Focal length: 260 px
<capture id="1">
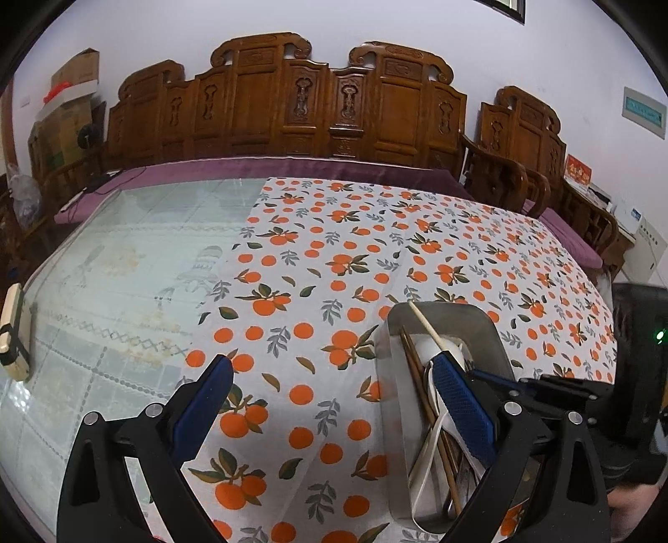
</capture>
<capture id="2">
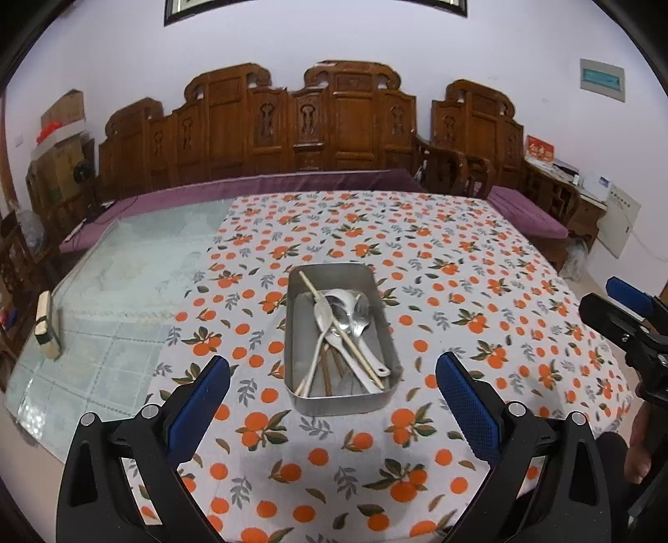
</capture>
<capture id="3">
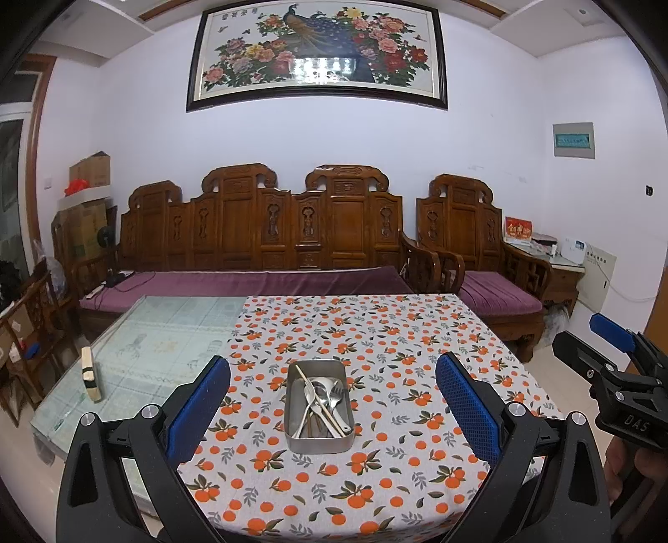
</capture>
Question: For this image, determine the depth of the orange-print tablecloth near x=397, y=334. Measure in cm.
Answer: 73.9 cm

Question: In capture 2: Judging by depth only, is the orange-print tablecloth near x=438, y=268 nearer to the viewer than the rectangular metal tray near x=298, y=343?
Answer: no

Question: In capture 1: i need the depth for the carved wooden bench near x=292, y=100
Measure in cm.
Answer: 97.9 cm

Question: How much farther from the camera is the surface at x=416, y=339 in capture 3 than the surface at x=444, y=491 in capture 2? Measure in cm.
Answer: 52.7 cm

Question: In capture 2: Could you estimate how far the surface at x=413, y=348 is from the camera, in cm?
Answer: 33.1 cm

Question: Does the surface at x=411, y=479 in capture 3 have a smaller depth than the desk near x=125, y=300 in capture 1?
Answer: no

